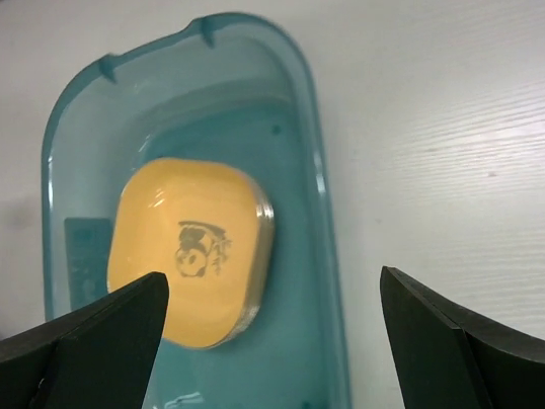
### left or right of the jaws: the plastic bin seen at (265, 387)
left

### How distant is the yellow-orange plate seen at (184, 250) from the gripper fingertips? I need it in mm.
224

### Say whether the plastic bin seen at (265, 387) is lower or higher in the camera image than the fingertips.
lower

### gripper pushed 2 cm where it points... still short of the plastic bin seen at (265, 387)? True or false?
true

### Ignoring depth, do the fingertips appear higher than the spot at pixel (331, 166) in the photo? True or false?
false

